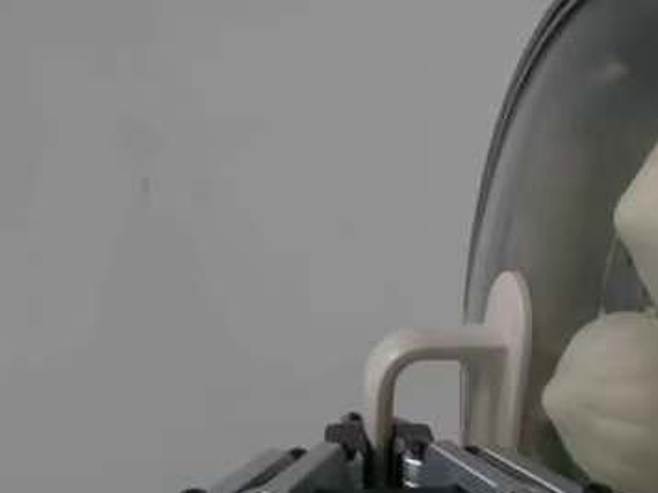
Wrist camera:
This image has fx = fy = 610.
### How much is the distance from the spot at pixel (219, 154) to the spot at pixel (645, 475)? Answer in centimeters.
Roughly 40.5 cm.

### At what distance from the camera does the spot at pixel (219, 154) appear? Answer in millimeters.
Approximately 528 mm.

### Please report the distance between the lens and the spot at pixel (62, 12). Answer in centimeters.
Somewhere near 52.3 cm.

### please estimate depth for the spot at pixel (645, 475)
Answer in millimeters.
That's 228 mm.

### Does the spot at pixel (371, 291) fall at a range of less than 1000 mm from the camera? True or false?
true

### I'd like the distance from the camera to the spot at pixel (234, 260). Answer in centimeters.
Maybe 52.7 cm.

